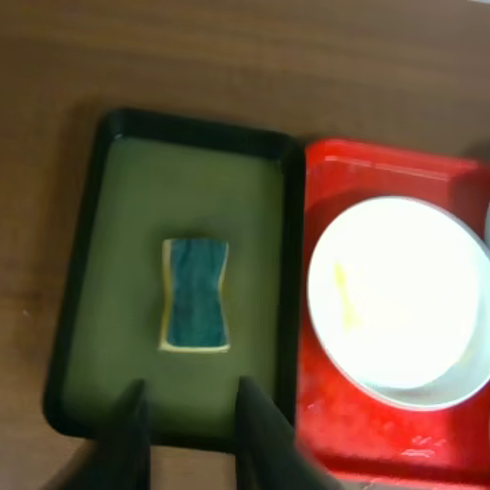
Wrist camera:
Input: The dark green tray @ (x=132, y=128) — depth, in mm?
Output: That's 410 millimetres.
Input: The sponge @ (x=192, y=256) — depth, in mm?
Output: That's 366 millimetres.
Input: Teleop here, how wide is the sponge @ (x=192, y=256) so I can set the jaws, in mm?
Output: 46 millimetres wide.
